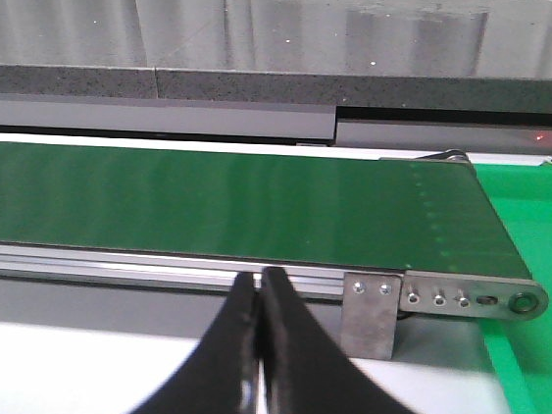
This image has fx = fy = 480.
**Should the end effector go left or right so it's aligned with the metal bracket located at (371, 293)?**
right

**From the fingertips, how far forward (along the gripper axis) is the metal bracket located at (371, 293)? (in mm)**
155

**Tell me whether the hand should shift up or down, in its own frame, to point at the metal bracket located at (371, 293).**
down

